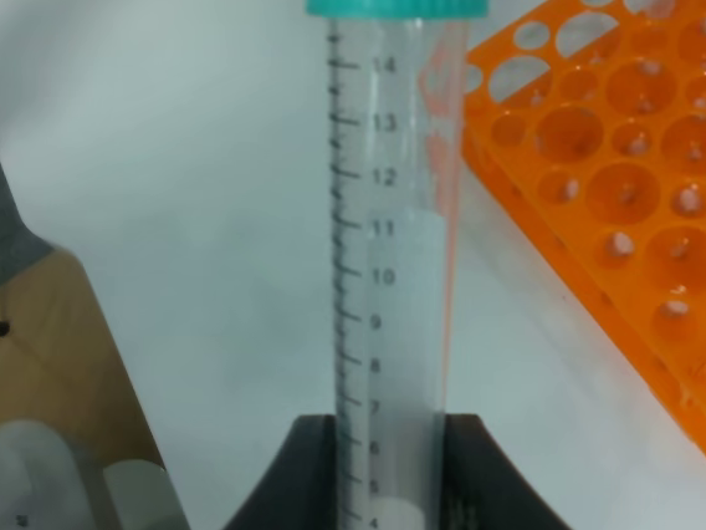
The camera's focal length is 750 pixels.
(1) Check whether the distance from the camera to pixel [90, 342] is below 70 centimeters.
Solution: No
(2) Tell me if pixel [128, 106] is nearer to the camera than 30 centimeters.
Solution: No
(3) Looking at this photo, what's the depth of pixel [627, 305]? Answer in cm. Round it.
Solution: 30 centimeters
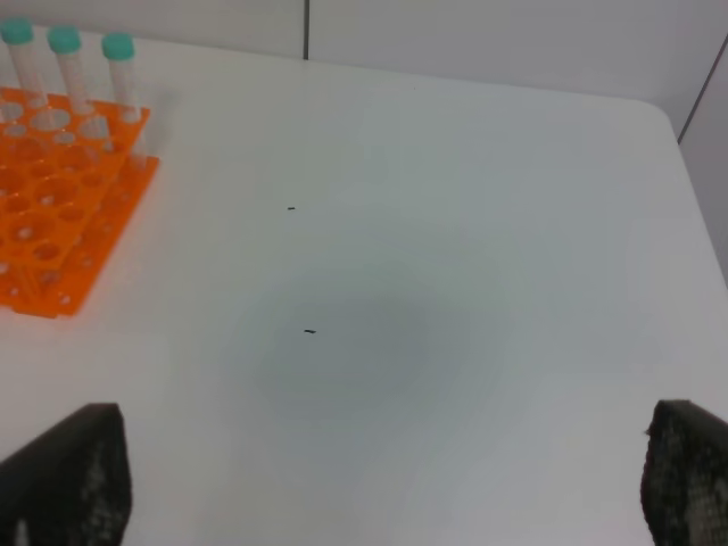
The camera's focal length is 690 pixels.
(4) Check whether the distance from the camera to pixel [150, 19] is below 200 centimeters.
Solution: Yes
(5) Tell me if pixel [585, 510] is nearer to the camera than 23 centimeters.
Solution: No
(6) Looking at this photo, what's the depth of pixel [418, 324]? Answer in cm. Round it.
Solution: 49 centimeters
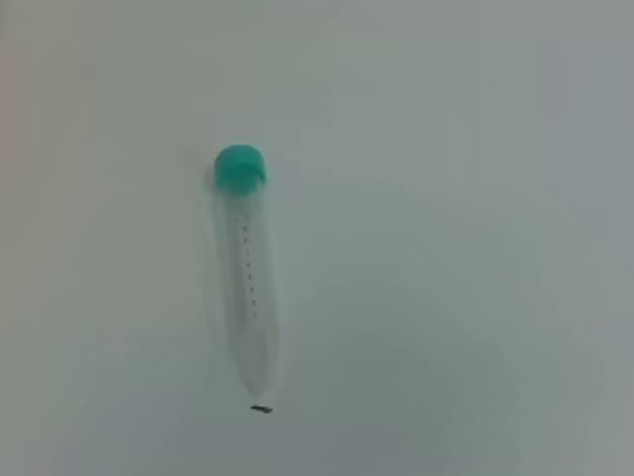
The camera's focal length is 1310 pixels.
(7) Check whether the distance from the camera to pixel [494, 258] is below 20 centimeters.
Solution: No
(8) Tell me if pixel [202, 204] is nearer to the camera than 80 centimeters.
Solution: Yes
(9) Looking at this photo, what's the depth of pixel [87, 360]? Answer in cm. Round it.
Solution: 48 centimeters
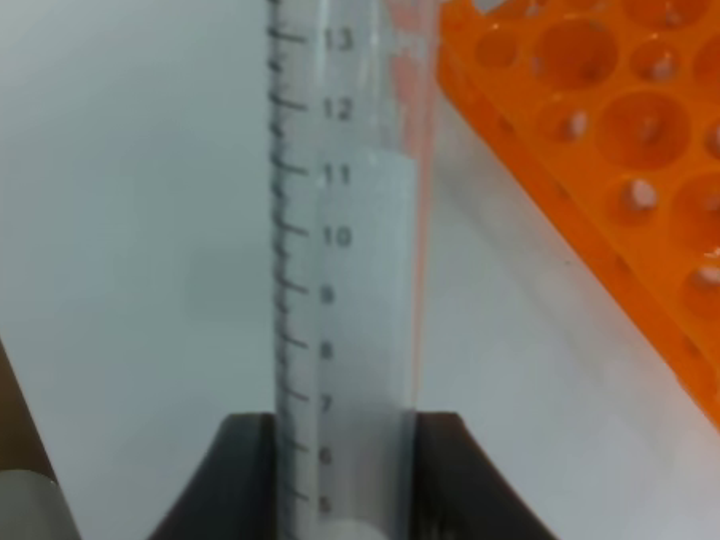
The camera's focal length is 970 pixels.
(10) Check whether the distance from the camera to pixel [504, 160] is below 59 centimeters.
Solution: Yes
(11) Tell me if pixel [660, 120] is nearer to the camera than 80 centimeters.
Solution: Yes
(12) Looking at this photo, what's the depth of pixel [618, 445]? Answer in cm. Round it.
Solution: 34 centimeters
